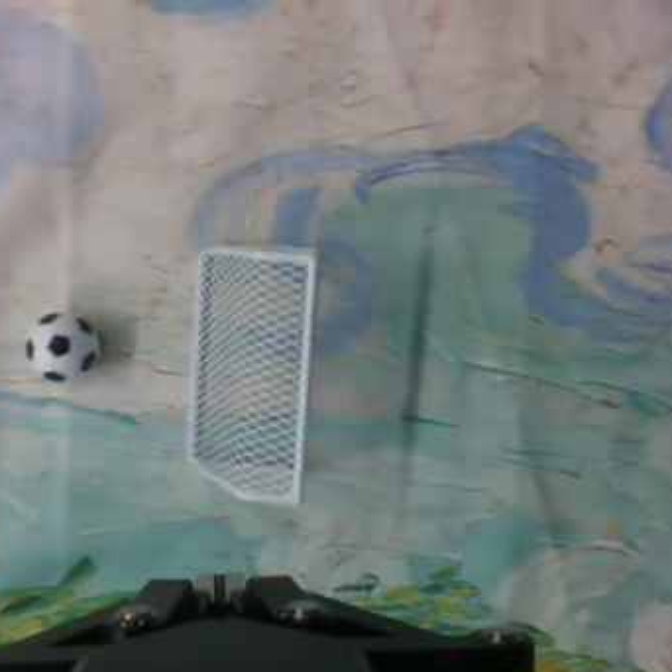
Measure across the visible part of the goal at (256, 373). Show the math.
Real span ≈ 5.8 cm
Edge pixels: (193, 370), (309, 377)
Apparent span = √((309 - 193)² + (377 - 370)²) = 116 px
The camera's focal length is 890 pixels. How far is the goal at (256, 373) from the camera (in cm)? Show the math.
Depth = focal length × real span / apparent span = 890 × 5.8 / 116 = 44.5 cm
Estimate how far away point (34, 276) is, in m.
0.450
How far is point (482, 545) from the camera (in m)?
0.441
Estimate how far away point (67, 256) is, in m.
0.447
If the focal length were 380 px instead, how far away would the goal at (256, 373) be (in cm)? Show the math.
Depth = focal length × real span / apparent span = 380 × 5.8 / 116 = 19.0 cm
